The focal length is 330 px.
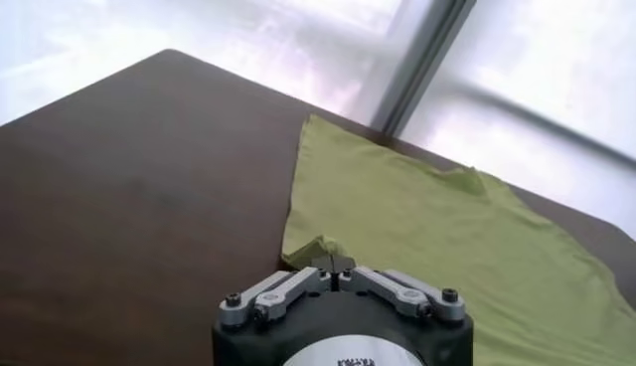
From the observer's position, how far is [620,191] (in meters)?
0.959

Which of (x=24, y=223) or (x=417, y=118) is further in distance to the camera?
(x=417, y=118)

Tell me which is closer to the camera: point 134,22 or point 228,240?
point 228,240

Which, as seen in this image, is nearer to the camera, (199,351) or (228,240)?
(199,351)

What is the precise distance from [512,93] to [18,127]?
95.9 centimetres

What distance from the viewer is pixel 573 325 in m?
0.408

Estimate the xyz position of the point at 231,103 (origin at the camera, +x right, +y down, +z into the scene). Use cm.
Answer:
(-14.9, -13.5, 55.0)

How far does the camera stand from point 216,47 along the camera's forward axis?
76.8 centimetres

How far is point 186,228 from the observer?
0.322m

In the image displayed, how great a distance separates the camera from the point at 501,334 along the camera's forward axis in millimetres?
346

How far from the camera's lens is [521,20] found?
2.412 feet

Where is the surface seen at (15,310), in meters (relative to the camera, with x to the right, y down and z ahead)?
(-0.205, 0.085, 0.219)

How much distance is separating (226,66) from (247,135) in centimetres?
38.3

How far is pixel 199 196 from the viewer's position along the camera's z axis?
361mm

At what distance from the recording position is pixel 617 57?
767 millimetres

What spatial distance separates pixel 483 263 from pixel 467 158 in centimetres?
55.7

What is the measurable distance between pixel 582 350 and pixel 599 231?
1.608 ft
